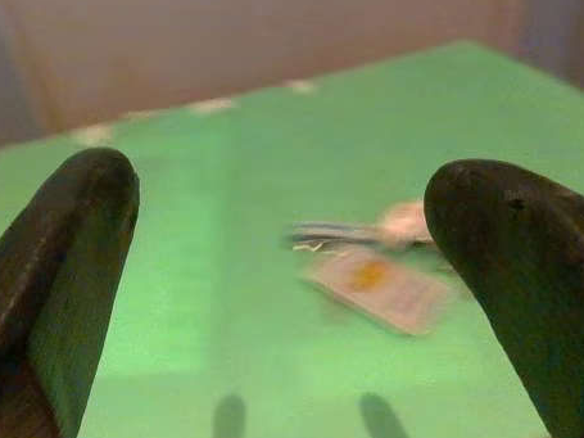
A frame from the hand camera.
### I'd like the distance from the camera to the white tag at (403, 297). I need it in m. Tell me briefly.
Roughly 0.345 m.

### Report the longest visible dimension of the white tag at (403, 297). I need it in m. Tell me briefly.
0.090 m end to end.

